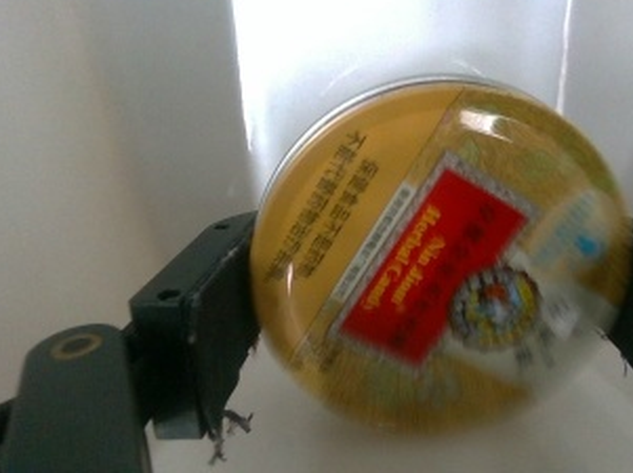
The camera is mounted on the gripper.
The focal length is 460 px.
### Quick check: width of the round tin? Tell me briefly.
The real-world width of the round tin is close to 2 in.

